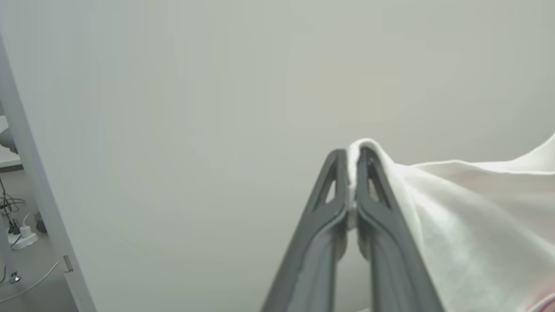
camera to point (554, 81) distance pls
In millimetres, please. About 662mm.
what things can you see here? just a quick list gripper, white cloth, pale panel, some cables
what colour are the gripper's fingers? they're dark grey.
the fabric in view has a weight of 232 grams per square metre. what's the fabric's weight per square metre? it's 232 grams per square metre.
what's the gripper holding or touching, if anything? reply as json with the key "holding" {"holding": "white cloth"}
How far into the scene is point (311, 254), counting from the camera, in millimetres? About 71mm.
